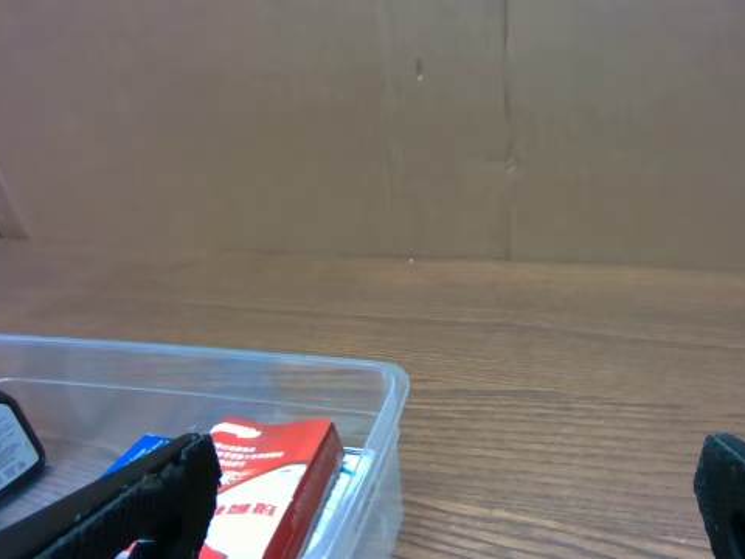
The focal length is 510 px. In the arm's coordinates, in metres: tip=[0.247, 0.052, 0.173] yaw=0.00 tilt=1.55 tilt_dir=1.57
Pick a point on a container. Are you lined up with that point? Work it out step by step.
Container: at (104, 393)
Going straight down, the gripper lands: below the image
Error right in the image ≈ -0.247 m
Error up in the image ≈ 0.201 m
Image right, in the arm's axes = (cos(yaw), sin(yaw)) = (cos(0.00), sin(0.00)) = (1.000, 0.000)
Image up, in the arm's axes = (-sin(yaw), cos(yaw)) = (0.000, 1.000)
Move = error right × image right + error up × image up = -0.247 × (1.000, 0.000) + 0.201 × (0.000, 1.000) = (-0.247, 0.201) m
Goal = tip + move = (0.247, 0.052) + (-0.247, 0.201) = (0.000, 0.253) m
Distance to move = √((-0.247)² + 0.201²) = 0.318 m
Lined up (within 0.02 m)? 0.318 ≥ 0.02, so no
